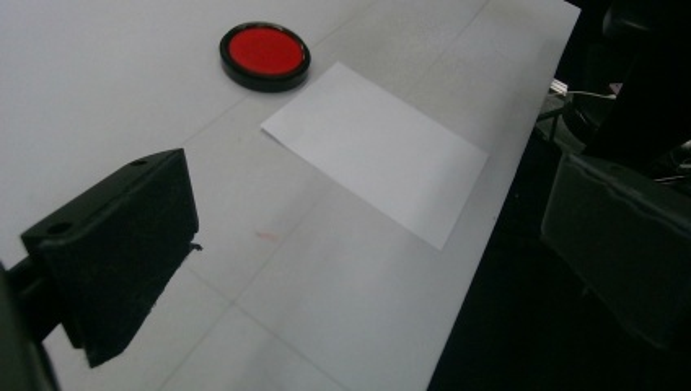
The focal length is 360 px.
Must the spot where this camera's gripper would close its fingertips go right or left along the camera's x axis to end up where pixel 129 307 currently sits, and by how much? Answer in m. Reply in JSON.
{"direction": "left", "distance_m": 0.045}

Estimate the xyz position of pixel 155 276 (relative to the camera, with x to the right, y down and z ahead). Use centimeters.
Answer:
(-3.8, 1.6, 7.1)

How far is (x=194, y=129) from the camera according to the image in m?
0.235

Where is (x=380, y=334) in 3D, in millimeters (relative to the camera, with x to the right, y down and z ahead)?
(19, 76, 192)

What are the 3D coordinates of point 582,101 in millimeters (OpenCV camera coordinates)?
(533, -212, 790)

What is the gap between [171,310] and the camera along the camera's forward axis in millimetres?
175

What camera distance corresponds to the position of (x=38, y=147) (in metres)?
0.203

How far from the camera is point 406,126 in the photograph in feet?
0.926

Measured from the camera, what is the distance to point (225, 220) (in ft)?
0.676

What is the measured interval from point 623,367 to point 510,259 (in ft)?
0.292

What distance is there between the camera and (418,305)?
20.6cm

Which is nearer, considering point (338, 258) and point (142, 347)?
point (142, 347)

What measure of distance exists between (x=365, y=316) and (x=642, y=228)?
0.161 m

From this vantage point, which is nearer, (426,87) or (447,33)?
(426,87)

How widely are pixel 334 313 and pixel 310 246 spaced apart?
0.041m

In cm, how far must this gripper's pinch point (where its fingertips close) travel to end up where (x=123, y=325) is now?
6.9

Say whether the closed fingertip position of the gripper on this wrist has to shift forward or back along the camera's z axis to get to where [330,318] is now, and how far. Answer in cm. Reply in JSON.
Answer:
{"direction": "forward", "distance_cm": 8.3}

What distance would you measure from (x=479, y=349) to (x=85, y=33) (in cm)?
34.7

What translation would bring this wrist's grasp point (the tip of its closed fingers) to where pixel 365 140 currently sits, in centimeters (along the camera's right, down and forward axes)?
(1.0, -3.6, 15.6)

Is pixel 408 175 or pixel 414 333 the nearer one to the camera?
pixel 414 333

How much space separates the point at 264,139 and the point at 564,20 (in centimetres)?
44.6

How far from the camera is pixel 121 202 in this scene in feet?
0.206

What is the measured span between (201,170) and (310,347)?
12.4cm

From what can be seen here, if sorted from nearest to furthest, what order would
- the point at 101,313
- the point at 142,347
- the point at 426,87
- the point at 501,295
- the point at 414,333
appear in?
the point at 101,313, the point at 142,347, the point at 414,333, the point at 501,295, the point at 426,87

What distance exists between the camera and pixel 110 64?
248 mm

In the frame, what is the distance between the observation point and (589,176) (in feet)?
0.198

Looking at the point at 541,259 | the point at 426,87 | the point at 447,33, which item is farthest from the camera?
the point at 447,33
